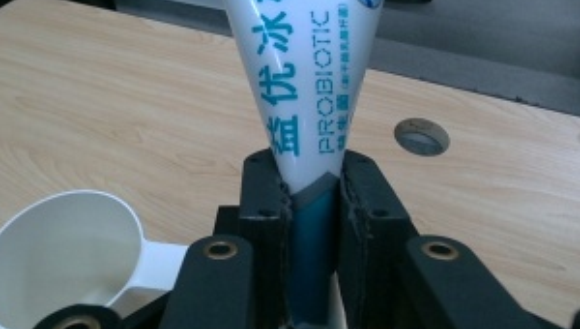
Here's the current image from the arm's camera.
Q: Looking at this photo, is pixel (182, 148) farther from the camera than the toothpaste tube at (300, 49)? Format: JSON
A: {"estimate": true}
Q: Let me check the distance from pixel (451, 76) to the toothpaste tube at (300, 49). Report lengths in cm. Round it. Format: JSON
A: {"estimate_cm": 150}
Q: Looking at this photo, is pixel (451, 76) farther from the camera than pixel (509, 122)? Format: JSON
A: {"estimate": true}
Q: Quick one: depth of pixel (536, 256), in cm? Round it. Format: JSON
A: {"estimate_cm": 31}
Q: distance camera pixel (80, 213)
Report lengths in cm. Round it. Format: JSON
A: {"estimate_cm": 22}
Q: Need depth of pixel (184, 128) from the camera. Report lengths in cm. Round it. Format: JSON
A: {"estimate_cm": 38}
Q: Let me check the distance from pixel (80, 213) to pixel (310, 283). Report lengths in cm. Round it. Format: JSON
A: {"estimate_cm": 17}
